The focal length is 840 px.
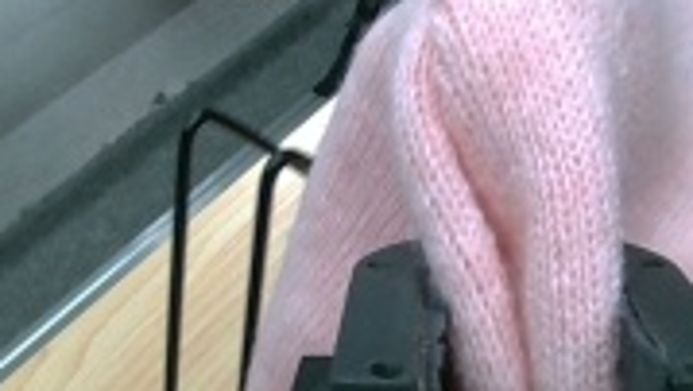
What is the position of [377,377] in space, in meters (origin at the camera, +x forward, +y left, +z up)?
(0.077, -0.003, -0.017)

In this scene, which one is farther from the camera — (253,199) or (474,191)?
(253,199)

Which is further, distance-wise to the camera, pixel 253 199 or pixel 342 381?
pixel 253 199

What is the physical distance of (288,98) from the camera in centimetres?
143.0

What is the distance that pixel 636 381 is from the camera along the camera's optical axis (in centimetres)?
8.2

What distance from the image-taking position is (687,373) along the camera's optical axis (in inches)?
2.89

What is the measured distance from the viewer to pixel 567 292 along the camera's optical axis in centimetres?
8.8

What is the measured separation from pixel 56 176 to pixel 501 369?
1402 millimetres

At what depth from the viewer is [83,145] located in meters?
1.449

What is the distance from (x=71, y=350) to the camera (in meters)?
0.382

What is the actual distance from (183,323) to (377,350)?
0.310 meters

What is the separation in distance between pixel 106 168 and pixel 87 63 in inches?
12.12

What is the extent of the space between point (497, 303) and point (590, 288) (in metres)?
0.010

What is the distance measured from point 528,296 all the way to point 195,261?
328 millimetres

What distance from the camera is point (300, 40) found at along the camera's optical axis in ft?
5.062

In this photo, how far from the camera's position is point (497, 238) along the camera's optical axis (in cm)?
9.4

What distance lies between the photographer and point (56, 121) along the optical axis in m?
1.511

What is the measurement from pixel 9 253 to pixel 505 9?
1.318 metres

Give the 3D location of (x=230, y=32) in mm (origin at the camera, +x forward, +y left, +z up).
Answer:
(1603, 211, 298)

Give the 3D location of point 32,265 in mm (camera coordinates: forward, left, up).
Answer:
(1275, 460, -105)
